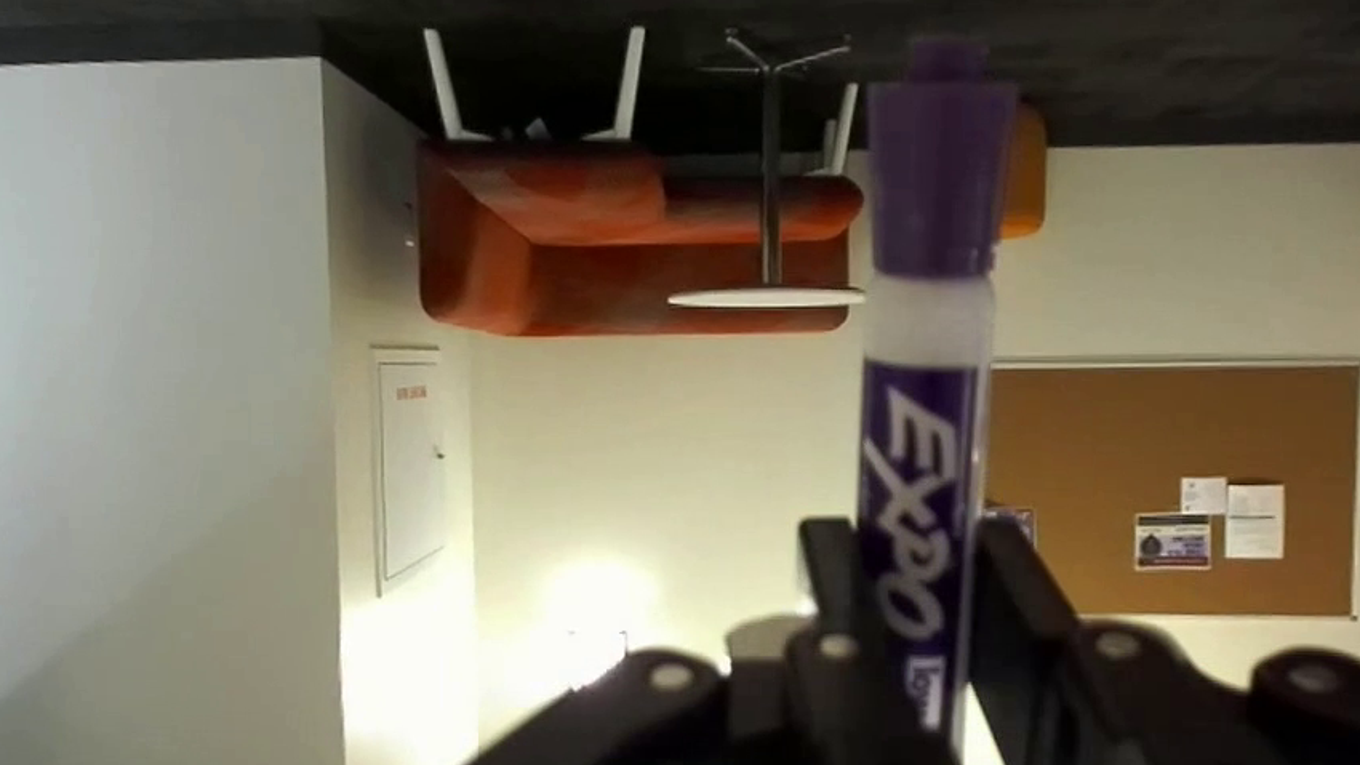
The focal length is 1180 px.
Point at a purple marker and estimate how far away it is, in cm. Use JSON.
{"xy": [943, 114], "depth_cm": 13.5}
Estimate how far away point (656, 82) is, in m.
3.770
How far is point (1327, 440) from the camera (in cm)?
444.2
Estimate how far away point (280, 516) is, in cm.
337.4
